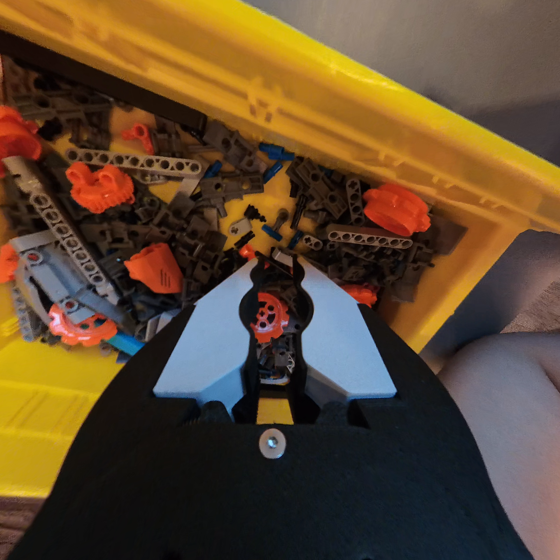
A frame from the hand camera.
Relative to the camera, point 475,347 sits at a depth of 222 mm.
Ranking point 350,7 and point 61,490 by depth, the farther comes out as point 350,7.
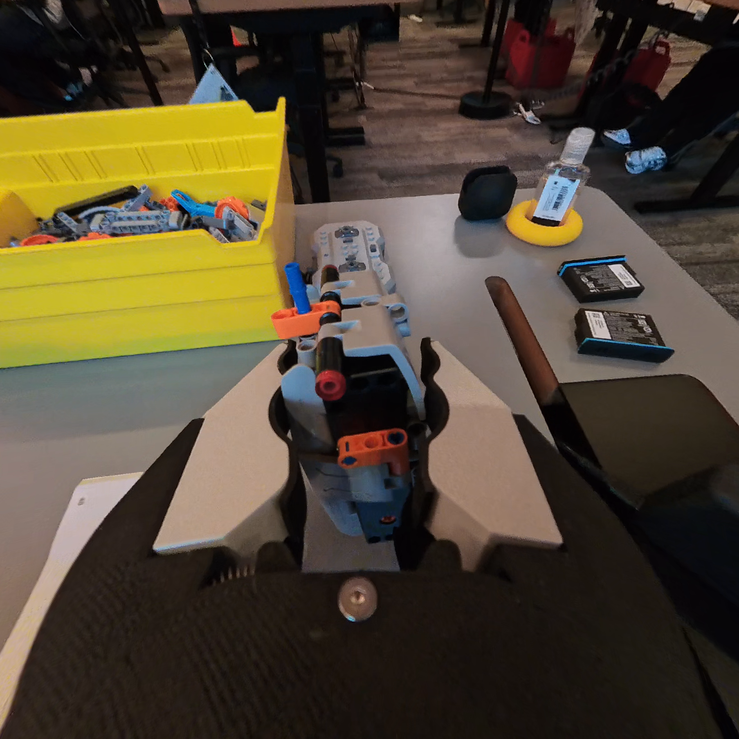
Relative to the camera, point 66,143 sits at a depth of 295 mm.
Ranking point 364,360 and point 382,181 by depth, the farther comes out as point 382,181.
